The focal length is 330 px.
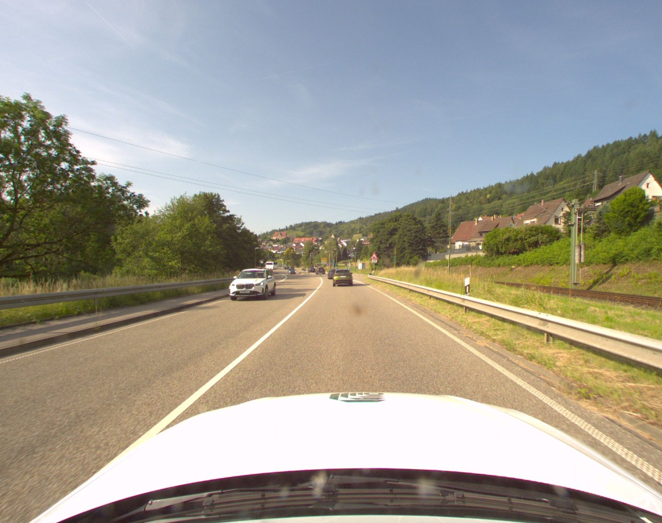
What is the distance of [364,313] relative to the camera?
11.0 metres

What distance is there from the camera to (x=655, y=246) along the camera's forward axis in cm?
2560

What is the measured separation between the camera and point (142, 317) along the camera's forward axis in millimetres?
11219

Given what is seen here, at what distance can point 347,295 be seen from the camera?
721 inches

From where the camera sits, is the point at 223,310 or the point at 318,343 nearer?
the point at 318,343

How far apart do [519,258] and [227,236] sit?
4313 cm

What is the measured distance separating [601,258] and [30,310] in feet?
132

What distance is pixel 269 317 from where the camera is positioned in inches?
427

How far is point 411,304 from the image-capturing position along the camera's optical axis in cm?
1354

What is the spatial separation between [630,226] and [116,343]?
41366 millimetres

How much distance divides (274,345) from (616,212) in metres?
39.3

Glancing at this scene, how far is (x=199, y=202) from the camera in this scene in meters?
47.6

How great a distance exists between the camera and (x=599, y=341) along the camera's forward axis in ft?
13.4

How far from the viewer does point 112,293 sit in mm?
12441

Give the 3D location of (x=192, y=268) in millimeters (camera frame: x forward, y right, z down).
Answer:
(29668, -11963, 626)

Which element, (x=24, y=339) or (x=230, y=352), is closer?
(x=230, y=352)

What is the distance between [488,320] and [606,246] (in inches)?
1385

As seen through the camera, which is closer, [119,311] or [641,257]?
[119,311]

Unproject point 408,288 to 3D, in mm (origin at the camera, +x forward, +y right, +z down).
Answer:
(17595, 4207, 1446)

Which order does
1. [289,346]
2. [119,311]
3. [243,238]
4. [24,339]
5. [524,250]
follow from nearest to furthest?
[289,346]
[24,339]
[119,311]
[524,250]
[243,238]

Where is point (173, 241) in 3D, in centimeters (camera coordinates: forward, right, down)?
(2958, -1351, -164)

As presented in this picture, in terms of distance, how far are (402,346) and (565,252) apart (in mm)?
41615

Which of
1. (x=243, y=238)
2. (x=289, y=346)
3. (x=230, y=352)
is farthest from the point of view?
(x=243, y=238)
